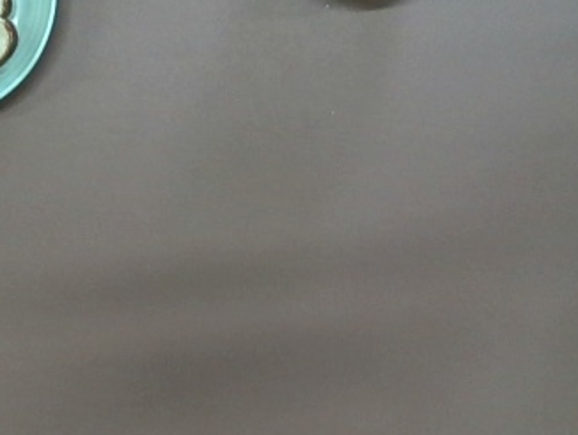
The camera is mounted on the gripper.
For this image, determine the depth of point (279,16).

Approximately 54.1cm.

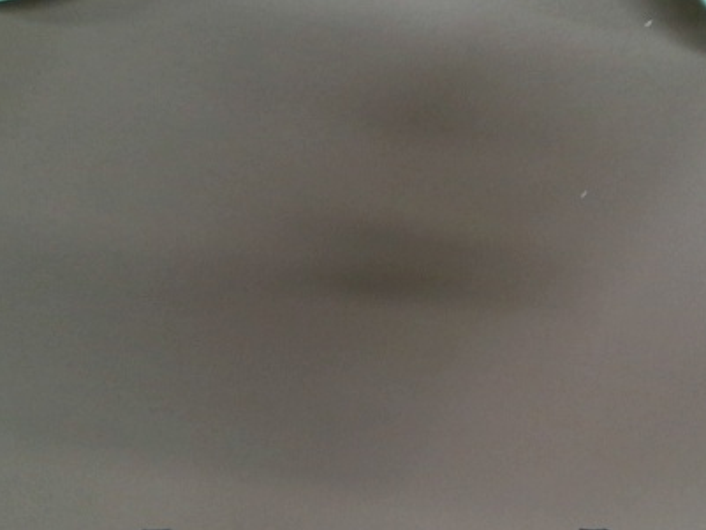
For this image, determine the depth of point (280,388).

Approximately 38.4cm.

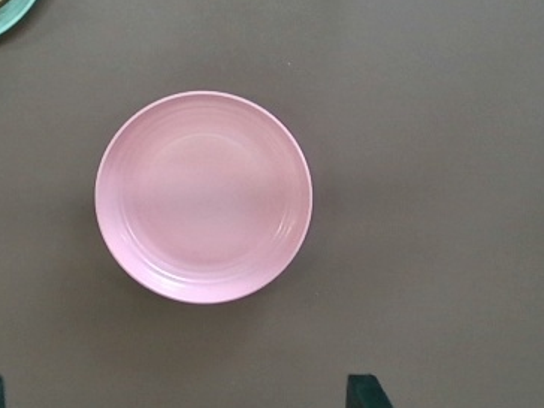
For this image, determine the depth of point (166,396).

Approximately 59.1cm.

